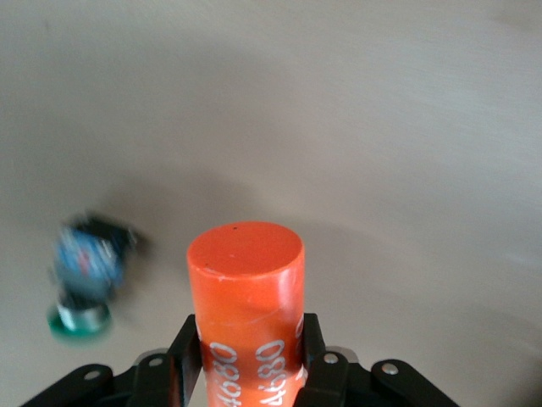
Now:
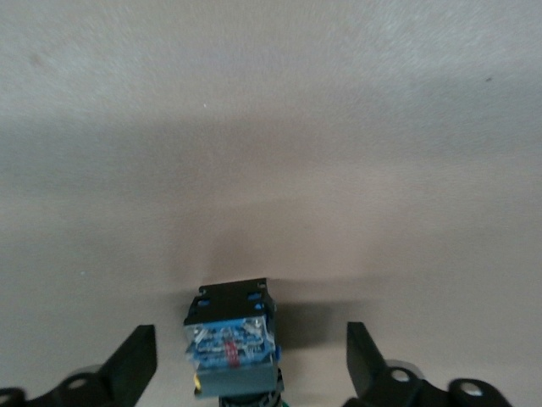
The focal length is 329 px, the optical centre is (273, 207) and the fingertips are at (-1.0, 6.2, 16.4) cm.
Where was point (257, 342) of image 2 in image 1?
[100, 259]
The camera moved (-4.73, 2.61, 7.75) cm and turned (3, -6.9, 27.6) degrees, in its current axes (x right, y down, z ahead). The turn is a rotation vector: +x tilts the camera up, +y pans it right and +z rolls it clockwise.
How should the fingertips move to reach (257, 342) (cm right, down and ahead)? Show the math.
Same point in image 1: (100, 259)
Lens distortion: small
With the camera's turn undone = (100, 259) rotated by (-3, 6.9, -27.6) degrees = (190, 336)
Shift in x = 190 - 257 = -67 px
Pixels from centre = 190 - 273 = -83 px
Depth = (focal length * move right - pixels from centre * move ahead) / shift = (329 * (-4.73) - (-83) * 7.75) / (-67) = (-1556.17 - (-643.25)) / (-67) = -912.92 / (-67) = 13.6 cm
Right of the camera = (x - centre x) * depth / focal length = (257 - 273) * 13.6 / 329 = -0.7 cm
Down from the camera = (y - centre y) * depth / focal length = (342 - 207) * 13.6 / 329 = 5.6 cm
Offset = (right, down, depth) - fingertips = (-0.7, 5.6, 13.6) - (-1.0, 6.2, 16.4) = (0.3, -0.6, -2.8) cm
Between the fingers? maybe
